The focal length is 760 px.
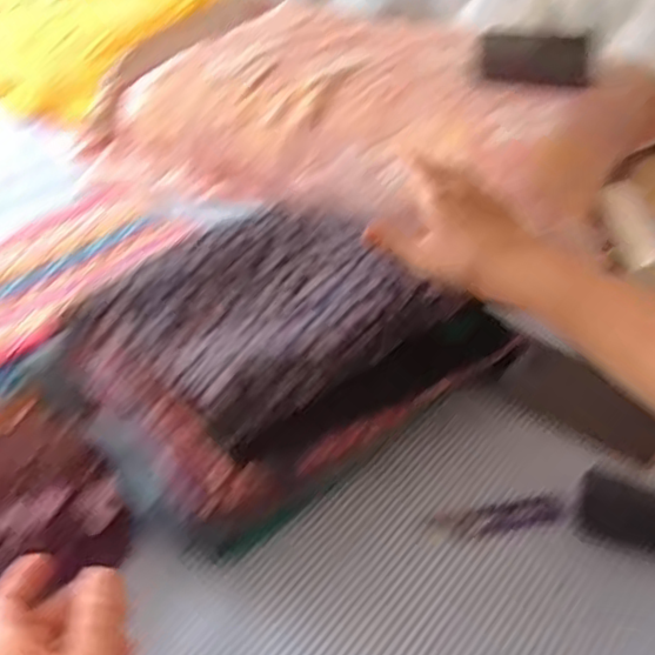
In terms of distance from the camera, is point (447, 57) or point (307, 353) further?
point (447, 57)

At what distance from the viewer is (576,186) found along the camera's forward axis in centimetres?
77.2

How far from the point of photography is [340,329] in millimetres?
537

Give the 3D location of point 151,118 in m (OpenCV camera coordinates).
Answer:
(-0.235, -0.280, 1.010)

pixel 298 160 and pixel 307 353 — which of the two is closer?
pixel 307 353

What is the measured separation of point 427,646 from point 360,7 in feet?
3.163

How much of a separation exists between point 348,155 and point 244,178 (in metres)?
0.137

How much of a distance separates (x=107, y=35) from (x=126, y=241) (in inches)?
21.68

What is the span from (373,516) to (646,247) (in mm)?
425

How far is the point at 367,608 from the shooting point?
19.92 inches

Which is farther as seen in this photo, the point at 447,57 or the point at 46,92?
the point at 46,92

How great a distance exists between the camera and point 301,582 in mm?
512

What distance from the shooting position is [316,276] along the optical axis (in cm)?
58.2

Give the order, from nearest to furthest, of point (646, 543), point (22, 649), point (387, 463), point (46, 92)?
point (22, 649), point (646, 543), point (387, 463), point (46, 92)

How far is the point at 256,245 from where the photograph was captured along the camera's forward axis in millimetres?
618

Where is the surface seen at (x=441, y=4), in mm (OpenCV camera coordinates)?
(168, -477, 1090)

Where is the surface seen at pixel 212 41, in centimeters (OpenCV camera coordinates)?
(-16.5, -41.0, 107.5)

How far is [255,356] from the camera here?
517 millimetres

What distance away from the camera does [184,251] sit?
0.609 m

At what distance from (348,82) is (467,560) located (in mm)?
531

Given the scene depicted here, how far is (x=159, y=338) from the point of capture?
54.6 centimetres

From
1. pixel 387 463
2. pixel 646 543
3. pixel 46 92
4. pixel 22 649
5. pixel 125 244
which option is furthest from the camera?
pixel 46 92

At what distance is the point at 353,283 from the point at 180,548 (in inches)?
8.60
